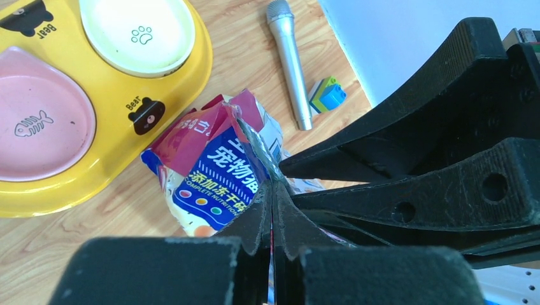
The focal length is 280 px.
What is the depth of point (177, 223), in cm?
40.1
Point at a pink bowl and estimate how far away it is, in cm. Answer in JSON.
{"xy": [48, 115], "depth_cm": 31.3}
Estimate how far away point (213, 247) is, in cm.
3.4
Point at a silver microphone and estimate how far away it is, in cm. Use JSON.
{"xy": [280, 17], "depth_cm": 47.1}
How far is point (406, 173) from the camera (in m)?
0.16
